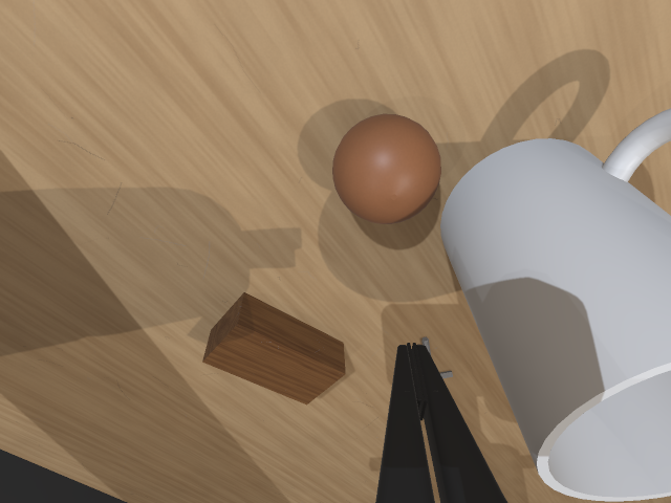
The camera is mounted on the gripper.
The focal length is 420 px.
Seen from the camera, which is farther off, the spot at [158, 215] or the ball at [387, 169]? The spot at [158, 215], by depth.
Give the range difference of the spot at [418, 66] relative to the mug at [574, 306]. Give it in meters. Roughly 0.043 meters farther from the camera.
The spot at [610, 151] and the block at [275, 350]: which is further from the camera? Probably the block at [275, 350].
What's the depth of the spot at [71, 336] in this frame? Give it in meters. Estimated at 0.230 meters.
